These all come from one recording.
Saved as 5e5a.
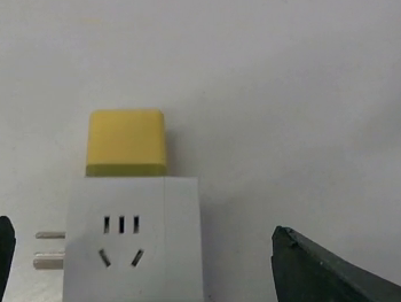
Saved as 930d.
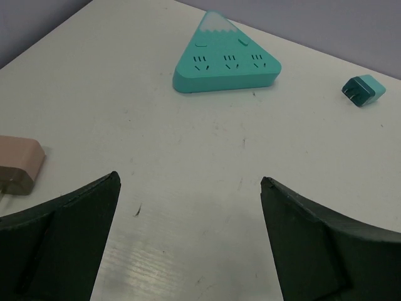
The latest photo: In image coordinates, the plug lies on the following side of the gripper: right.
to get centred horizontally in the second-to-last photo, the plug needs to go right.
